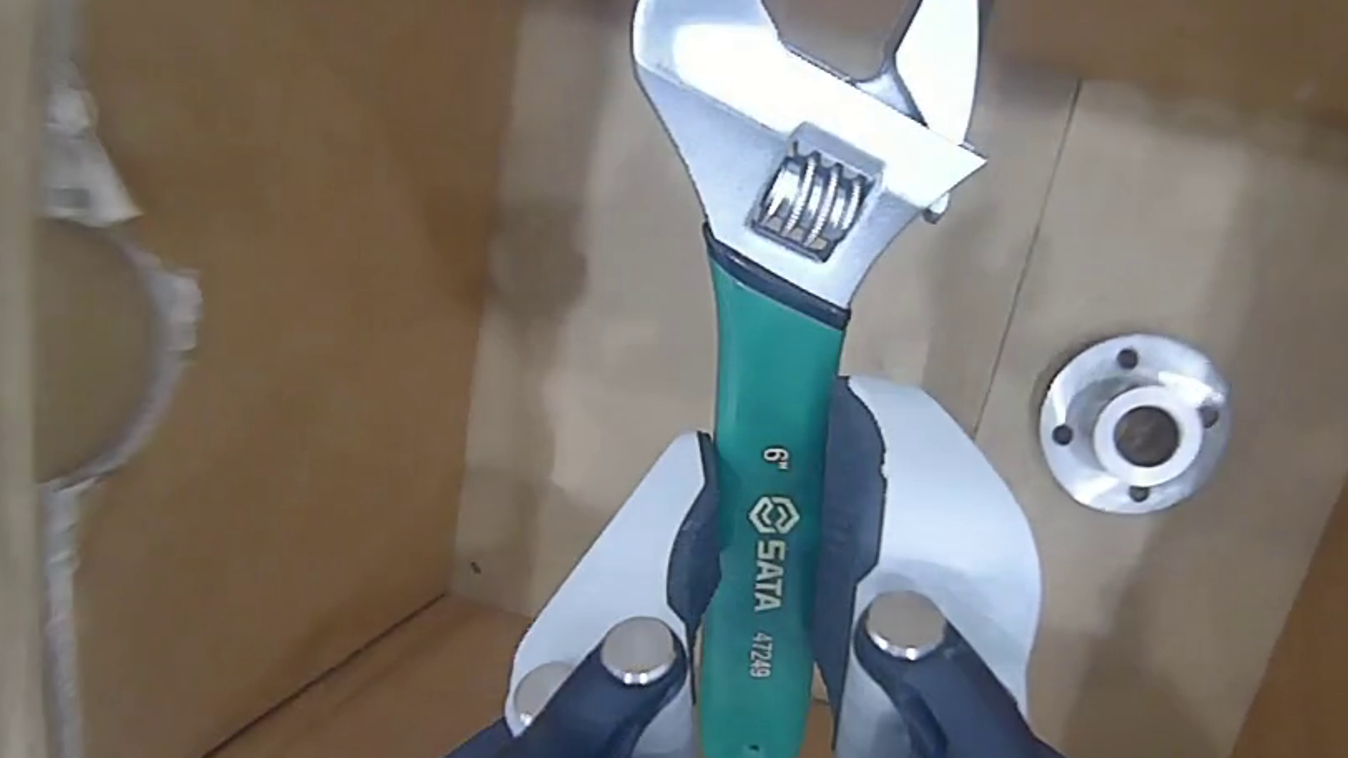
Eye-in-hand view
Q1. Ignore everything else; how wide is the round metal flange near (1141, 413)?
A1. 5.7 cm

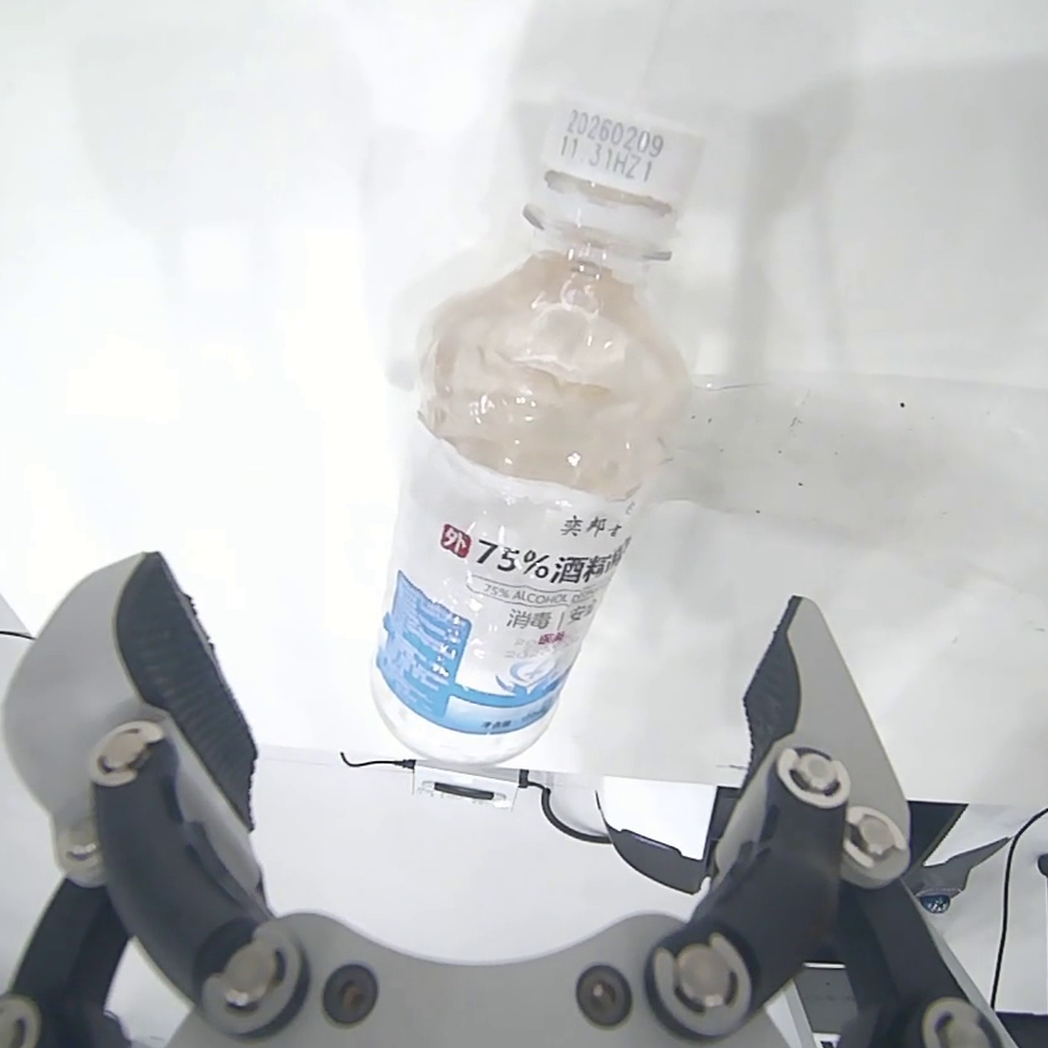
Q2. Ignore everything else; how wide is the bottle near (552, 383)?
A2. 5.8 cm

